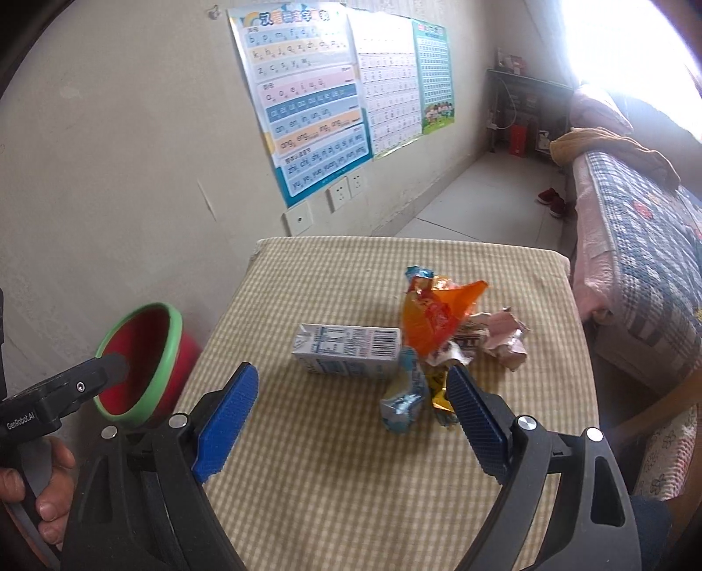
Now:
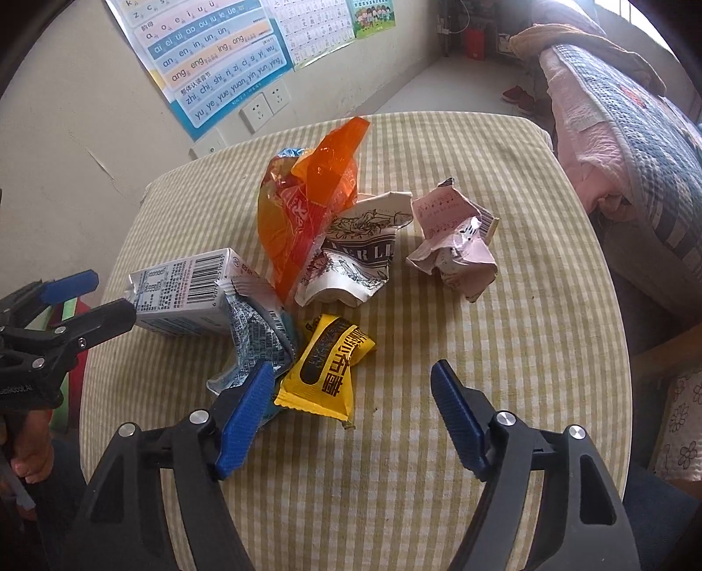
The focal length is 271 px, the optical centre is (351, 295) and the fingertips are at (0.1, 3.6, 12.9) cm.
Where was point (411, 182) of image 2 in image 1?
[482, 300]
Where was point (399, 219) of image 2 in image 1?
[481, 326]
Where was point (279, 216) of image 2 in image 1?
[419, 314]
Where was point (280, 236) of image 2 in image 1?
[418, 326]
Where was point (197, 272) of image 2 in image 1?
[377, 338]
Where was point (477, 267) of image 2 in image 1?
[517, 354]
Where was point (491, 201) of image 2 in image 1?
[526, 317]
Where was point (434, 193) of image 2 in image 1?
[499, 314]
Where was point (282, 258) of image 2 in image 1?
[419, 339]
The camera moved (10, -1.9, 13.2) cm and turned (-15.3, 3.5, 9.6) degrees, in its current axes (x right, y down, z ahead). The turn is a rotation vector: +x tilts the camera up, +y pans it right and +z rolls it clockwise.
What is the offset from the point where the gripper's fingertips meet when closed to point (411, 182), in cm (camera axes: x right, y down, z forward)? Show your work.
Same point in image 1: (482, 300)
Lens distortion: too large to triangulate
Estimated depth ≈ 20.3 cm
Right of the camera ≈ 4.9 cm
Down from the camera ≈ -9.2 cm
Offset = (right, down, depth) - fingertips = (4.9, -9.2, 20.3) - (0.1, 3.6, 12.9) = (4.8, -12.8, 7.4) cm
Would the fingertips close on that exact spot? no
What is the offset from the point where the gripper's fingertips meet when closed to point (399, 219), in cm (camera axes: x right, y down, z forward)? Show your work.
Same point in image 1: (481, 326)
Lens distortion: too large to triangulate
Estimated depth ≈ 15.5 cm
Right of the camera ≈ 2.8 cm
Down from the camera ≈ -4.5 cm
Offset = (right, down, depth) - fingertips = (2.8, -4.5, 15.5) - (0.1, 3.6, 12.9) = (2.7, -8.1, 2.6) cm
Would the fingertips close on that exact spot? no
